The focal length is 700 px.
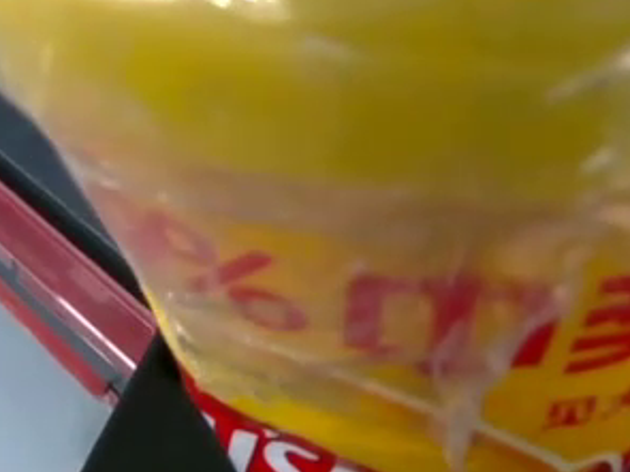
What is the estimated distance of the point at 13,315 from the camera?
1298 mm

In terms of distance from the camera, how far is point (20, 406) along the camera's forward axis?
4.081ft

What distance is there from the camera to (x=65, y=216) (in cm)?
32.6

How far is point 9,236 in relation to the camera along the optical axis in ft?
1.129

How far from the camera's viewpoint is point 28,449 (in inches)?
47.61
